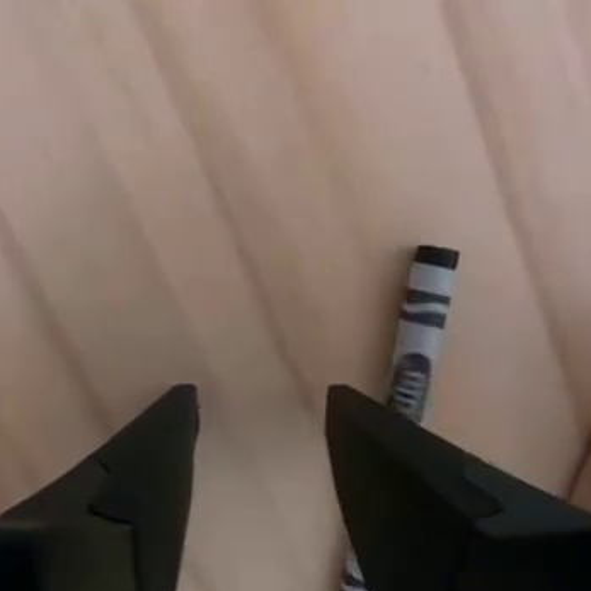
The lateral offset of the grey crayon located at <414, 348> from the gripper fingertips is 3 centimeters right.
